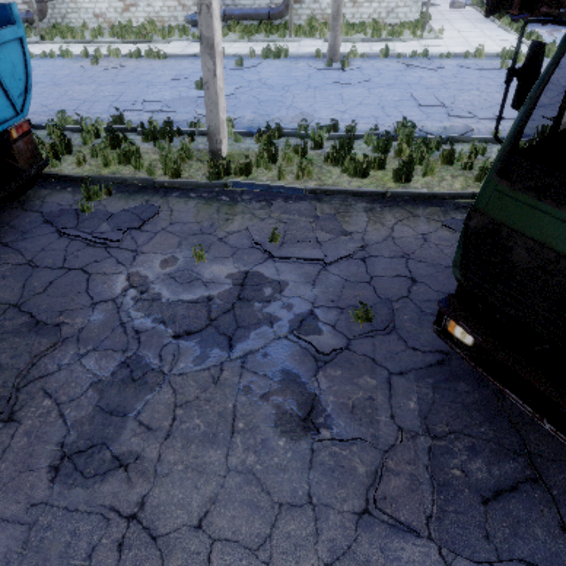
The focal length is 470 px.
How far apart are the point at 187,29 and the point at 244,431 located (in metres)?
23.5

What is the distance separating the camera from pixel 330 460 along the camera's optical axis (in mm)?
4484

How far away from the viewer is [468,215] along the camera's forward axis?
12.6 feet

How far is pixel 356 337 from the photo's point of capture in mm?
5859

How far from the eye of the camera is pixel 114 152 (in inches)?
393

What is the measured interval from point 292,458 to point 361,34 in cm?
2256

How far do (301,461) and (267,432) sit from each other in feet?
1.48

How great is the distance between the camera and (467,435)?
15.5 feet

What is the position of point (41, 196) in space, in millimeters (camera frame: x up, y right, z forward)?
(1725, -4825, 8905)

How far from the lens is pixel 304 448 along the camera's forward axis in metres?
4.58

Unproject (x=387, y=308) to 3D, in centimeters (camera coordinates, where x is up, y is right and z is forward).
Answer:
(-34, 132, 619)

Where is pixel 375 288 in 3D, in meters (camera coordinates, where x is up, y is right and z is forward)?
(-0.08, 1.26, 6.68)

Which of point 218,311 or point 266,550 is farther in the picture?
point 218,311

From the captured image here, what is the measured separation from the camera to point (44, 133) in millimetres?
11830

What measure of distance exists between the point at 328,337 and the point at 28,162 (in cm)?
650

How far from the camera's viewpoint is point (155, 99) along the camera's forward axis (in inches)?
546

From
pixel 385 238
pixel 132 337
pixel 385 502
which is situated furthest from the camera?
pixel 385 238

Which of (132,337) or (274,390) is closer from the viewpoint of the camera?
(274,390)

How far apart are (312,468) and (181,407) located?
4.96 ft

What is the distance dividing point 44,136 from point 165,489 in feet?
35.2

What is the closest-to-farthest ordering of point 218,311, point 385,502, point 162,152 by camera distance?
point 385,502 → point 218,311 → point 162,152

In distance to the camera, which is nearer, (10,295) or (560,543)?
(560,543)

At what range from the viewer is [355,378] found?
17.3ft
